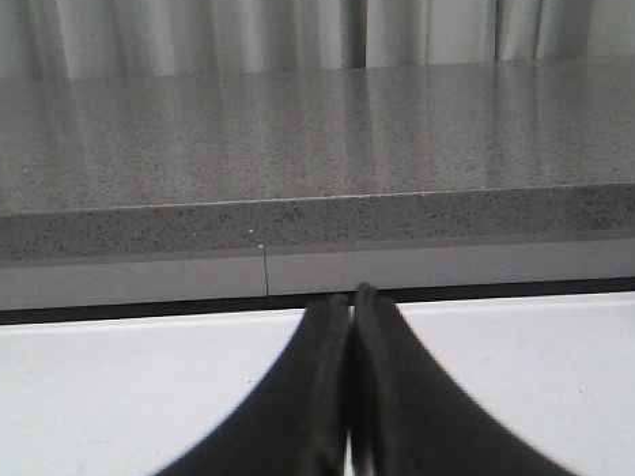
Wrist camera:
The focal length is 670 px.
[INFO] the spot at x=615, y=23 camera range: 42.6 inches
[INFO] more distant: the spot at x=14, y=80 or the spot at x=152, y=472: the spot at x=14, y=80
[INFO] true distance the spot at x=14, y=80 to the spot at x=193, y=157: 25.8 inches
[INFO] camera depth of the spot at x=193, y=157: 25.4 inches
